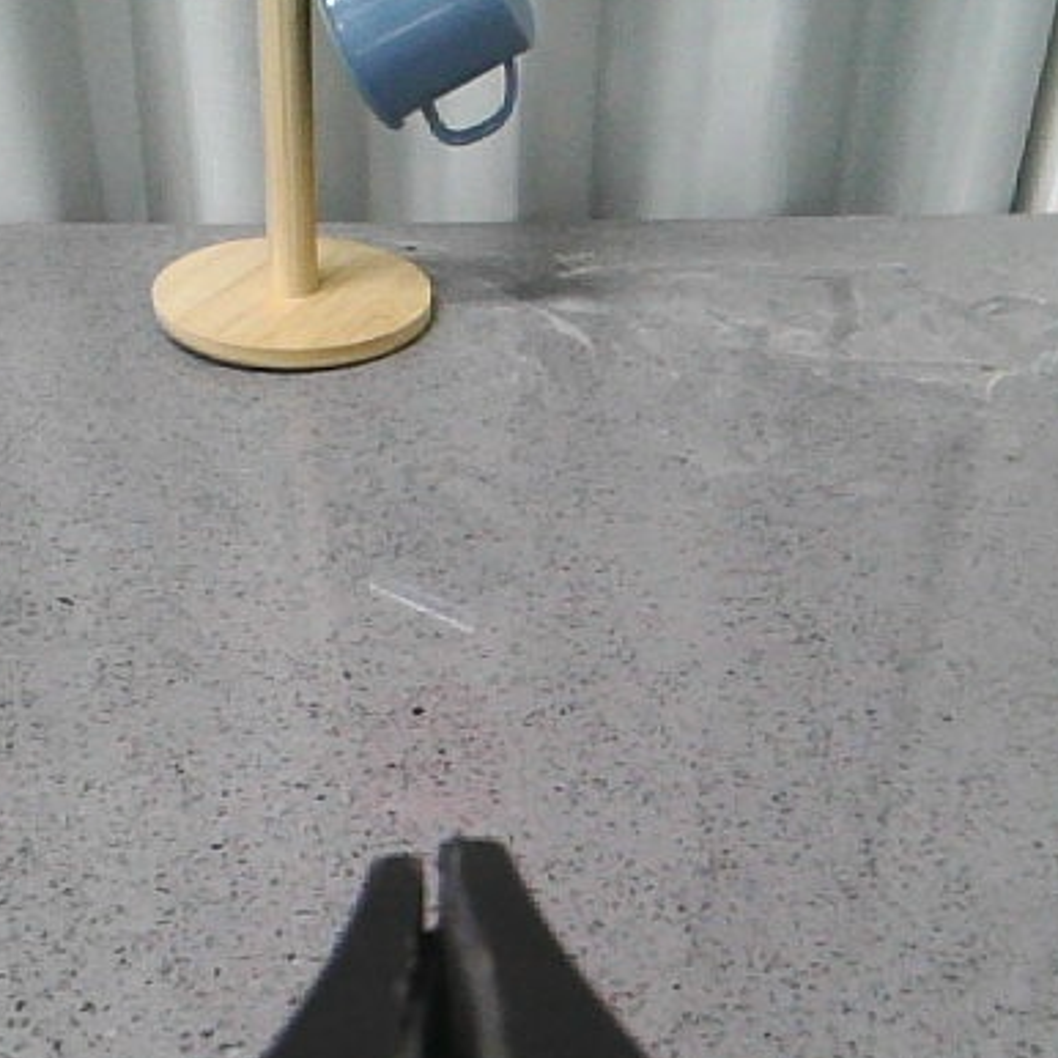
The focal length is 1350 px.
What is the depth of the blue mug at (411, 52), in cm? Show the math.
Physical size ≈ 7.1 cm
Edge pixels: (341, 52), (519, 52)
Size in the image = 519 - 341 = 178 px
Distance = focal length × physical size / size in the image = 1350 × 7.1 / 178 = 53.8 cm
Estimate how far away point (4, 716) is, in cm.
37.9
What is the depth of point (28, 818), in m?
0.345
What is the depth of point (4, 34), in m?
0.692
